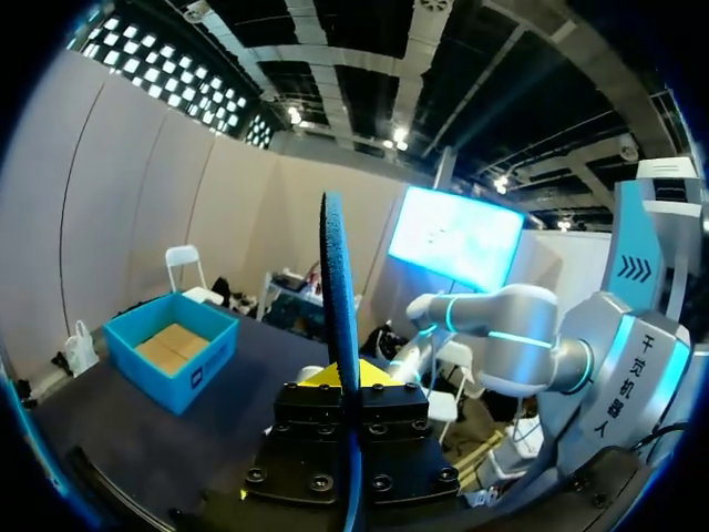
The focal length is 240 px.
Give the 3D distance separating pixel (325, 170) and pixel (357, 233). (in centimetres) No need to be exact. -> 80 cm.
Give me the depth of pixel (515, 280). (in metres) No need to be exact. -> 2.03 m.
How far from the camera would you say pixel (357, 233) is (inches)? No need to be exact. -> 93 in.
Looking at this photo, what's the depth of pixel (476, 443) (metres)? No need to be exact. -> 1.40 m.
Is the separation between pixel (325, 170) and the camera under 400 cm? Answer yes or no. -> Yes.
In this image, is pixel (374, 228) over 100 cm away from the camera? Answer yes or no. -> Yes.
